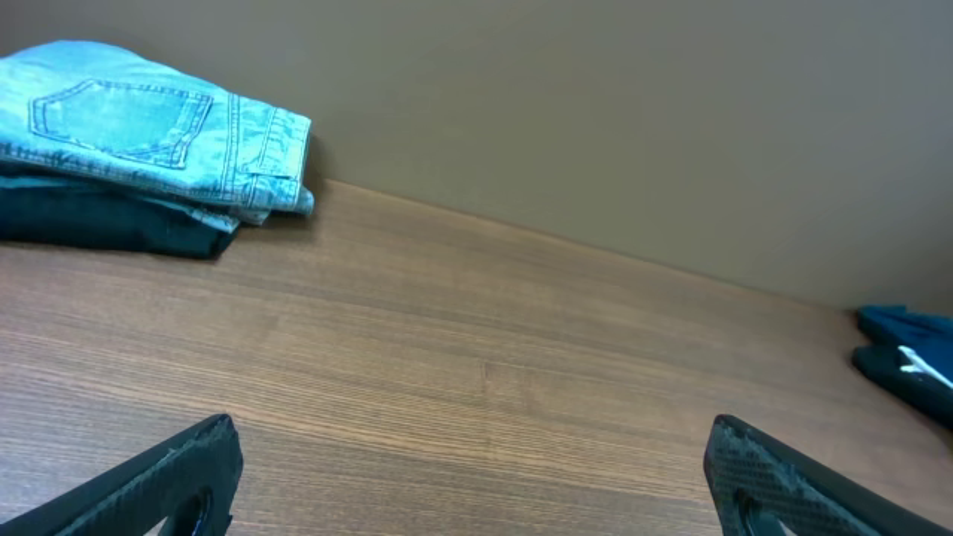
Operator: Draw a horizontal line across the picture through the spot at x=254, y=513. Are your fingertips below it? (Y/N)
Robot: N
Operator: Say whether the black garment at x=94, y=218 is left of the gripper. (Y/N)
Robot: Y
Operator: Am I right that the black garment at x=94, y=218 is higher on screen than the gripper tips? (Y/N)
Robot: Y
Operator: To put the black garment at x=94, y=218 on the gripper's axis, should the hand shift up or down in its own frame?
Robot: down
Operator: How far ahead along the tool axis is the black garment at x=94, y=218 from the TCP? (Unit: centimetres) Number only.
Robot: 27.0
